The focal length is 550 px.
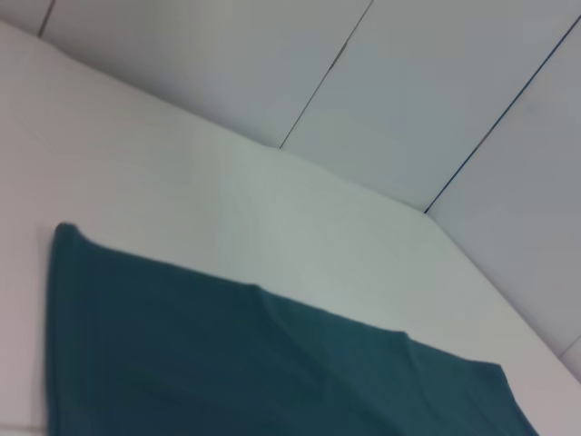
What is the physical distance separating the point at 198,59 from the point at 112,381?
56.2 centimetres

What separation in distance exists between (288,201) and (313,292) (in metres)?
0.205

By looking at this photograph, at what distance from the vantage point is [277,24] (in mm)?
794

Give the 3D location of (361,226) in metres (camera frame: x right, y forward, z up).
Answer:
(0.116, 0.833, -0.006)

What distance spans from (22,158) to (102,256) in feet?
0.421

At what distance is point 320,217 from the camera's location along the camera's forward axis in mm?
765

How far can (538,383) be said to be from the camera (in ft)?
2.353

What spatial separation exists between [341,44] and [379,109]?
141 millimetres

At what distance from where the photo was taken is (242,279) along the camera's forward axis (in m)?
0.514

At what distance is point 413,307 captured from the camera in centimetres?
68.7

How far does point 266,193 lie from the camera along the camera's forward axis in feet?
2.378

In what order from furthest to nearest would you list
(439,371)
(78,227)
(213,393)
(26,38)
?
1. (26,38)
2. (439,371)
3. (78,227)
4. (213,393)

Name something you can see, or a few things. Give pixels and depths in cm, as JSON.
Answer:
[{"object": "tiled wall", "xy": [408, 82], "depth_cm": 91.9}, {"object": "shirt", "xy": [227, 362], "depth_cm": 40.4}]

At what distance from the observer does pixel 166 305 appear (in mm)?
419

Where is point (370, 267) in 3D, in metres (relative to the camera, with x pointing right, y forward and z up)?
(0.112, 0.717, -0.058)

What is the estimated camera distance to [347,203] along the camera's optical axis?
885 millimetres

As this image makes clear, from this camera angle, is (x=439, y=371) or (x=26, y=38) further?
(x=26, y=38)

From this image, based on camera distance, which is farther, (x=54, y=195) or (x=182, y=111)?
(x=182, y=111)
